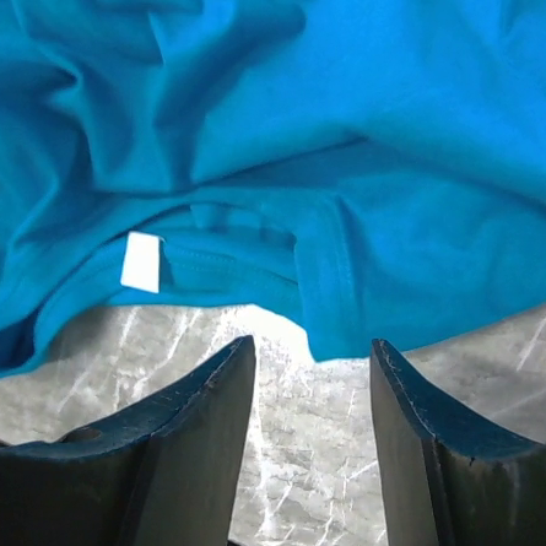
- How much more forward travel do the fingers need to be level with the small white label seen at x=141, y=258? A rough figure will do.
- Roughly 0.07 meters ahead of the tips.
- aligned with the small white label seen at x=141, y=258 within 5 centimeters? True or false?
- false
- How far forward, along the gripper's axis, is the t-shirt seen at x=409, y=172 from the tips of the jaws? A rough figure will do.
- Looks like 0.06 meters.
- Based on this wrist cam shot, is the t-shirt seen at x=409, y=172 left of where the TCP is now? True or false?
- false
